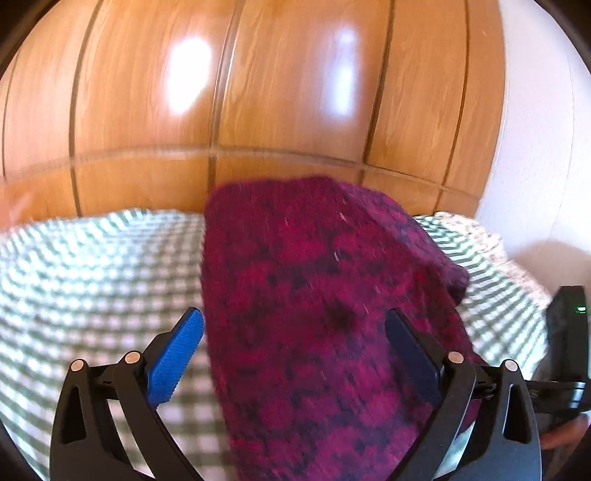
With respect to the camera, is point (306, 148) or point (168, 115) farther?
point (306, 148)

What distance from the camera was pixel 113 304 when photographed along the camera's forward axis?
0.204 metres

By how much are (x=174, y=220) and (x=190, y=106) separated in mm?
249

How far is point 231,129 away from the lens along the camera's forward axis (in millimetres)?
447

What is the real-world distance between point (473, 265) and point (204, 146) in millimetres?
738

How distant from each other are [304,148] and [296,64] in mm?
215

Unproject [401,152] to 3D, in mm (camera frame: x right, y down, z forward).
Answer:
(315, -292, 637)

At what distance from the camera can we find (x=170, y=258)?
1.019ft

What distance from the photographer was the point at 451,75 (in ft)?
1.694

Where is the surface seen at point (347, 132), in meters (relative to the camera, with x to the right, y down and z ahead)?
(0.119, -0.295, 0.545)

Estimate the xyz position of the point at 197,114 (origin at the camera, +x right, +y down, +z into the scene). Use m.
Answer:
(-0.224, -0.278, 0.398)

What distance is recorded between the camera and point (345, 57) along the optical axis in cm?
42.5

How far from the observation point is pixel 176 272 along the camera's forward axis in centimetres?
28.4

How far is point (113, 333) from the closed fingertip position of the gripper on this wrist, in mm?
217

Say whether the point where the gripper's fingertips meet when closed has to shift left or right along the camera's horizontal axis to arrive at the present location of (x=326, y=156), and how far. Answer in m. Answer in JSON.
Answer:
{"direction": "right", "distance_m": 0.064}

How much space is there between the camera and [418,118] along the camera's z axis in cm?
58.6

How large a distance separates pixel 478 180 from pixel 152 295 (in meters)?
1.241

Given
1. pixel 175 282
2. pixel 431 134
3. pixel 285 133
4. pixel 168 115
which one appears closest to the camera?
pixel 175 282

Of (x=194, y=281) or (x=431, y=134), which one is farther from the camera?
(x=431, y=134)

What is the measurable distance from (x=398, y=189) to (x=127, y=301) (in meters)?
0.775

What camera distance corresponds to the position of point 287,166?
1.764 ft

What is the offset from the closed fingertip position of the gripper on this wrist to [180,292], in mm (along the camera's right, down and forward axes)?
(-152, 24, 124)

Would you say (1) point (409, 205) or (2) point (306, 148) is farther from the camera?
(1) point (409, 205)

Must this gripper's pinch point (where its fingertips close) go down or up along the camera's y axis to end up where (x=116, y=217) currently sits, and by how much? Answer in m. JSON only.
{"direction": "up", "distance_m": 0.092}

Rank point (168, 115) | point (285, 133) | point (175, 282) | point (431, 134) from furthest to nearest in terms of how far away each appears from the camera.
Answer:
point (431, 134), point (285, 133), point (168, 115), point (175, 282)

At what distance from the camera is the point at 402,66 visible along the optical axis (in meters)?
0.475

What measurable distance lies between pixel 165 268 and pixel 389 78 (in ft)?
2.305
